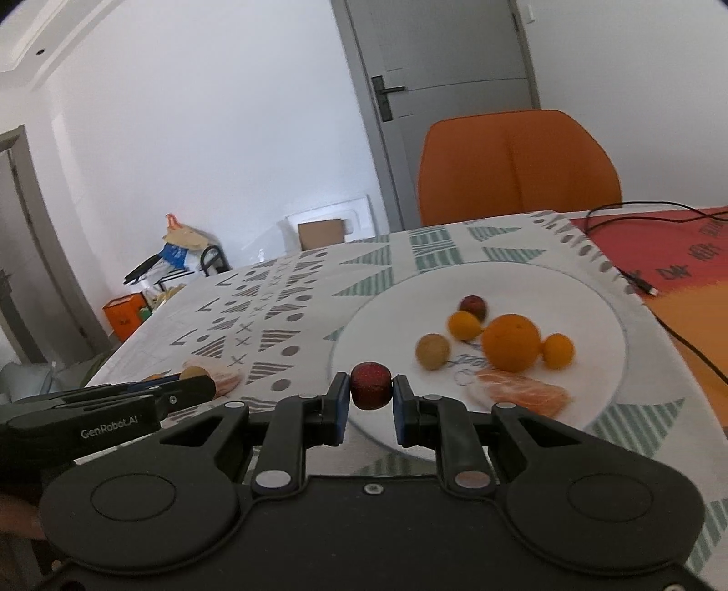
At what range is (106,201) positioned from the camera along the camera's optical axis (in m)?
1.713

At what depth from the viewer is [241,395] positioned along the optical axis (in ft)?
0.913

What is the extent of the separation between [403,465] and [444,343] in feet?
0.305

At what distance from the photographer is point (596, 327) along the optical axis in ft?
0.657

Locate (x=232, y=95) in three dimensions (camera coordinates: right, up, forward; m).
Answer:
(-0.735, 1.065, 1.408)

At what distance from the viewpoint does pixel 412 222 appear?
5.568 ft

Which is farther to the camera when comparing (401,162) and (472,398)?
(401,162)

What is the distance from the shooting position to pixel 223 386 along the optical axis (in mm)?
281

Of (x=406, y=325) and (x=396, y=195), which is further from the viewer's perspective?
(x=396, y=195)

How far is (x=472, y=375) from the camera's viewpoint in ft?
0.760

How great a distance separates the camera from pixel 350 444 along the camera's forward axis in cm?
20.8

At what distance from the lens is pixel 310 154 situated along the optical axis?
156.3 cm

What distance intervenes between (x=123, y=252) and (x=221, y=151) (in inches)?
43.91

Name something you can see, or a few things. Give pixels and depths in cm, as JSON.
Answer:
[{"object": "dark-red fruit", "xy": [371, 385], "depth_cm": 12.1}]

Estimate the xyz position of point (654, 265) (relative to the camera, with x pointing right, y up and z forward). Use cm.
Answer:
(32.0, 4.1, 29.0)

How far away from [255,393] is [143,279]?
1972mm

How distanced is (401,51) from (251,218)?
117.5 centimetres

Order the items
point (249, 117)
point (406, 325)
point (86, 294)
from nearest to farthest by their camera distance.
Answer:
point (406, 325), point (249, 117), point (86, 294)
